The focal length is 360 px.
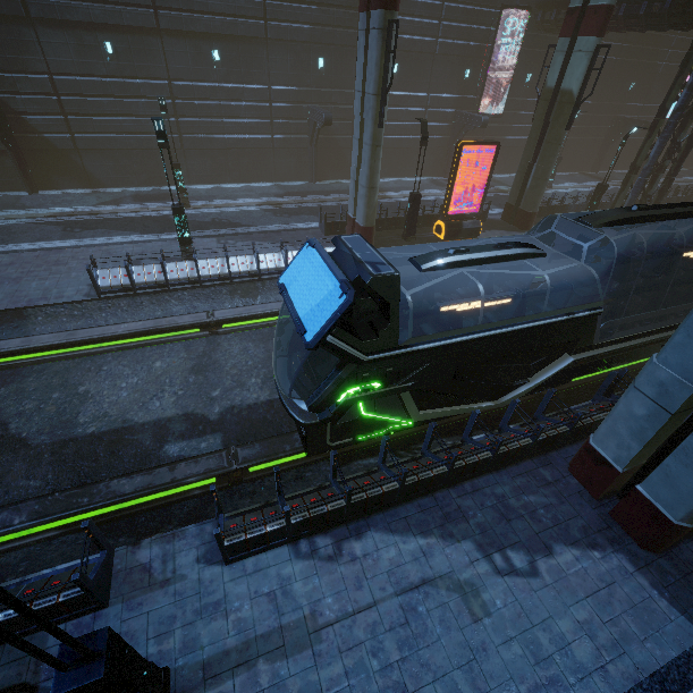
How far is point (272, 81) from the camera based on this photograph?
23.7 meters

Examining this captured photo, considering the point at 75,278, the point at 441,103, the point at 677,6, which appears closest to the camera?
the point at 75,278

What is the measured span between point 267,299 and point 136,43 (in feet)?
58.6

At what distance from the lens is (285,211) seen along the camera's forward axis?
22.5m

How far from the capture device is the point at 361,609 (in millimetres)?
6488

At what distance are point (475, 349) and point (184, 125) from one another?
24.7 m

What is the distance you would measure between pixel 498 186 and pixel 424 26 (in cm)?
1256

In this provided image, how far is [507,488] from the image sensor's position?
850 centimetres

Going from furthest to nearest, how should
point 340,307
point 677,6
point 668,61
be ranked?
point 668,61, point 677,6, point 340,307

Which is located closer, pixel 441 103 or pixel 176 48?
pixel 176 48

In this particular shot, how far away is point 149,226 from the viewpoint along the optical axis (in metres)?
19.4

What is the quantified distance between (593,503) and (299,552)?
673cm

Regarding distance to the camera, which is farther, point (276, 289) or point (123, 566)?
point (276, 289)

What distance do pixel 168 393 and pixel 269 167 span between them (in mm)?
20976

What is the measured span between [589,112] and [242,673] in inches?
1788

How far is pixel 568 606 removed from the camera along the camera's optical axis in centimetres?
669

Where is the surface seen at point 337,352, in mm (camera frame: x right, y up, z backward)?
(-161, -104, -6604)

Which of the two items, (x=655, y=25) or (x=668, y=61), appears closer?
(x=655, y=25)

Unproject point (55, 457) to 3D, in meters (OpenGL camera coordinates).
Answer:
(-7.72, -2.95, -9.70)

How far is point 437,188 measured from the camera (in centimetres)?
2860

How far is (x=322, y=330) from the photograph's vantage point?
6249 mm

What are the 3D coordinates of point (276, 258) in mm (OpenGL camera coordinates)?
(-3094, 3901, -16025)

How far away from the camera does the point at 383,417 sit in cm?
891
